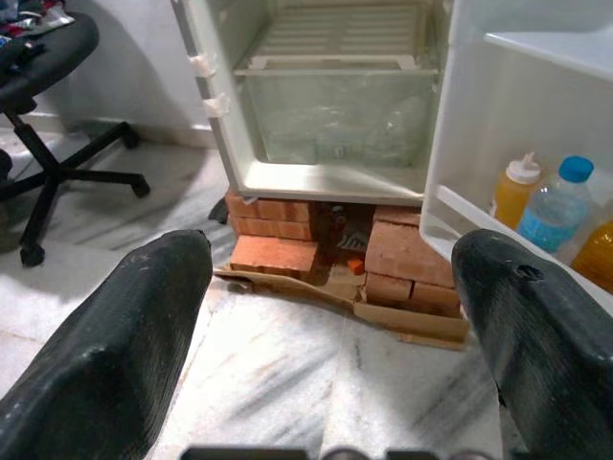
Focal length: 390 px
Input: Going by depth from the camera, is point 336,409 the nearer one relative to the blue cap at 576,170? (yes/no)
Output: No.
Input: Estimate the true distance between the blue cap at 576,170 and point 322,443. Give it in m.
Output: 0.623 m.
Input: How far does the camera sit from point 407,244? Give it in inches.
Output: 30.5 in.
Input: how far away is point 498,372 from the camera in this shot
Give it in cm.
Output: 7.8 cm.
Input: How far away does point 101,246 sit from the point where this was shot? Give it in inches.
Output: 44.5 in.
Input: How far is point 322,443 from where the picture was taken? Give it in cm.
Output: 73.0 cm.
